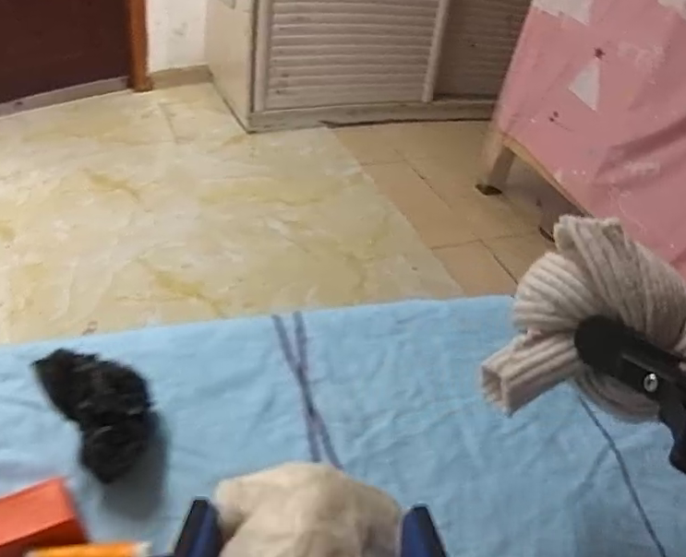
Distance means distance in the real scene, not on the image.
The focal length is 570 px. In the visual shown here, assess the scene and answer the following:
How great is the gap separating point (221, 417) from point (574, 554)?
0.645 ft

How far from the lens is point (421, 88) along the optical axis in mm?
2305

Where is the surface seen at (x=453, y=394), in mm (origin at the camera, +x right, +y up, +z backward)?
(63, -64, -313)

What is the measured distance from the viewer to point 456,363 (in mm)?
330

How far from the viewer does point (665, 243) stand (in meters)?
1.33

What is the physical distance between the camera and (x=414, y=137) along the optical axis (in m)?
2.26

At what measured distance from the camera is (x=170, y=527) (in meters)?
0.23

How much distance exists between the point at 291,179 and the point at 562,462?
5.543 feet

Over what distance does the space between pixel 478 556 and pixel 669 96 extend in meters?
1.44

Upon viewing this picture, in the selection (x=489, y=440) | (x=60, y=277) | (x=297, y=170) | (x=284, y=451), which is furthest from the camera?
(x=297, y=170)

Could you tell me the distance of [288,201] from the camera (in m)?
1.79

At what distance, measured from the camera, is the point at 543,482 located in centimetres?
27.6

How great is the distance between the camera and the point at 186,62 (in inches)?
96.22

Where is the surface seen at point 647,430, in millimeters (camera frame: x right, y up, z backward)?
(193, -86, -311)

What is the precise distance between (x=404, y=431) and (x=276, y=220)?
1457 mm

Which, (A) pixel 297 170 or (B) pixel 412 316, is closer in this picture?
(B) pixel 412 316

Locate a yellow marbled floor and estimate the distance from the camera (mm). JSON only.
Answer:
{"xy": [133, 212], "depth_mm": 1671}

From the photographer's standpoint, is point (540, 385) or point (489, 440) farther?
point (489, 440)
